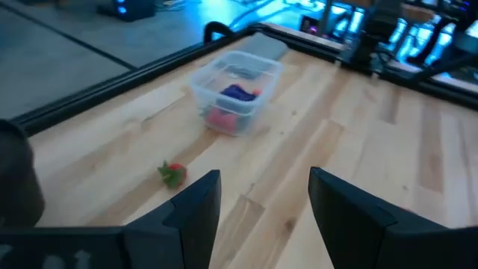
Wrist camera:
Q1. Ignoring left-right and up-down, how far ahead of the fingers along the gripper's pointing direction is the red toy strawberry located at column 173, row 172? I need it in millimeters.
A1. 192 mm

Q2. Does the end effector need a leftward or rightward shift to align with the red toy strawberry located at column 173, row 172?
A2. left

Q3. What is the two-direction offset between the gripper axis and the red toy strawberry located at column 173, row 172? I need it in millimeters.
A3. 102 mm left; 100 mm down

